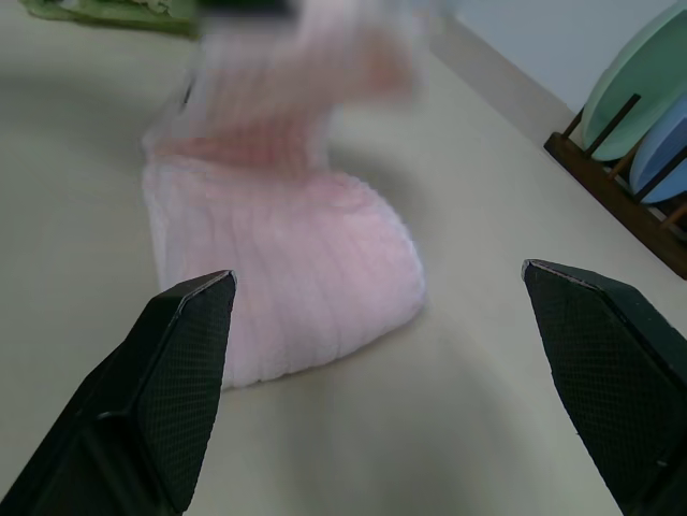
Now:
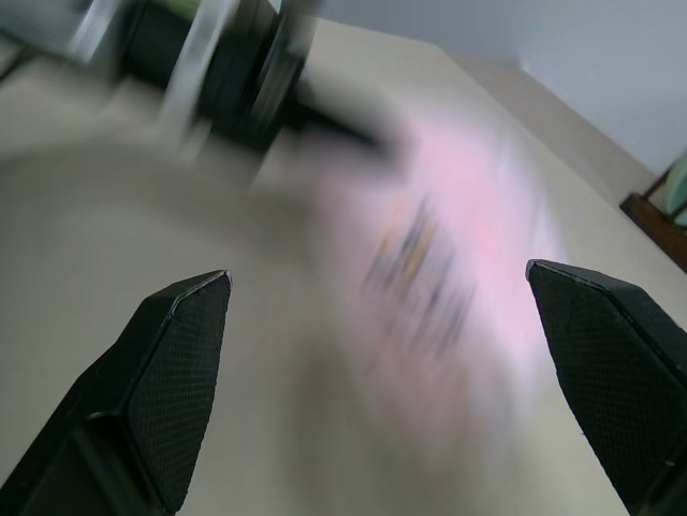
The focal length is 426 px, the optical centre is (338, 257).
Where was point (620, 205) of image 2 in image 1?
[544, 145]
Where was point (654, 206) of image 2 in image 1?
[573, 143]
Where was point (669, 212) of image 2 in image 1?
[586, 146]
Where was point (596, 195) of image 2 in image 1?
[520, 136]
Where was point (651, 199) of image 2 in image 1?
[570, 136]
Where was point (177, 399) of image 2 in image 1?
on the gripper
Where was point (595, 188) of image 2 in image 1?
[520, 130]
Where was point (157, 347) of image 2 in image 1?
on the gripper
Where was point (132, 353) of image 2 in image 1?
on the gripper
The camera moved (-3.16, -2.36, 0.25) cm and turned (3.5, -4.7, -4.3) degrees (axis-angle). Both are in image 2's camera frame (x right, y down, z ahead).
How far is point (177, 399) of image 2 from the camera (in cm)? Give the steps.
Match in image 1: it moves with the camera, so can't triangulate
Depth ~ 7.1 cm
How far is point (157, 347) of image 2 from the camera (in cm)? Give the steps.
Match in image 1: it moves with the camera, so can't triangulate
Depth ~ 6.5 cm
